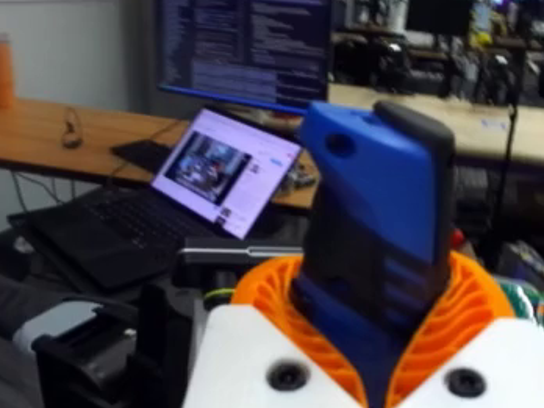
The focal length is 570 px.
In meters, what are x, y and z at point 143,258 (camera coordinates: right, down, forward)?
(-0.191, 0.083, 0.905)

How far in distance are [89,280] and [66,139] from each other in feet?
3.267

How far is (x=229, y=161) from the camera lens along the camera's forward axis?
1.072 metres

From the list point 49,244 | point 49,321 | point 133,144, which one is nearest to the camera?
point 49,321

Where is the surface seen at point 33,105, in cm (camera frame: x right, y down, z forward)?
(-79.5, -33.4, 209.9)

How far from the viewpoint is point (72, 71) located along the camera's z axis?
2797 millimetres

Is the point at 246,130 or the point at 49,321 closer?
the point at 49,321

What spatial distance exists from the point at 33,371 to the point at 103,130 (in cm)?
155.8

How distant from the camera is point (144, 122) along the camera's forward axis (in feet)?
6.438

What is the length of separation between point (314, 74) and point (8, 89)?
1.115m

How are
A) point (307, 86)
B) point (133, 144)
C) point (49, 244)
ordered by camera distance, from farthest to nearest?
point (133, 144) > point (307, 86) > point (49, 244)

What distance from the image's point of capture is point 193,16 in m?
1.631

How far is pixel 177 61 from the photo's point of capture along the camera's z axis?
1.703 m

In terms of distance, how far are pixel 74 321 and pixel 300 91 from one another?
120.9cm

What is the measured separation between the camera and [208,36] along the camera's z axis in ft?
5.332

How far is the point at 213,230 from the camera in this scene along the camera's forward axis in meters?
1.005

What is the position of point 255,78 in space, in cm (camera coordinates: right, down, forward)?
(-4.0, -34.1, 159.0)

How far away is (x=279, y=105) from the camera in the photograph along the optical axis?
157.7 cm

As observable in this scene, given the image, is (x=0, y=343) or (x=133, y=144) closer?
(x=0, y=343)

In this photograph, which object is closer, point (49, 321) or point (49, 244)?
point (49, 321)

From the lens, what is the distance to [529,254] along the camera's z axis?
1.090 meters

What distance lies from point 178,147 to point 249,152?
180 millimetres

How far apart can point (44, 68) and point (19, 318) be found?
244.7 centimetres
